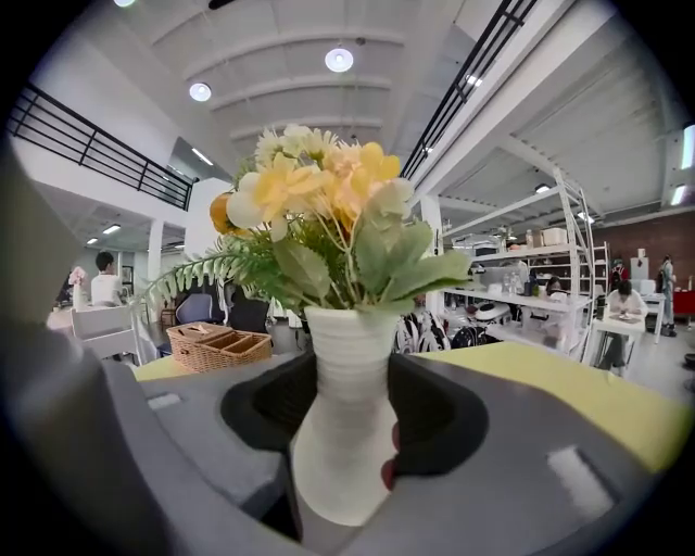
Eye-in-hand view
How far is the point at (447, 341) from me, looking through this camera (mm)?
1424 mm

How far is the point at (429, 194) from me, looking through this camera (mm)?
2580 mm

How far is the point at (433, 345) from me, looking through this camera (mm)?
1401 mm

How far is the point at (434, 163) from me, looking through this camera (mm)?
2085 mm

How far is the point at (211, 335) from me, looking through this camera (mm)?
359 mm

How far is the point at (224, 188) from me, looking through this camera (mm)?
3173 mm

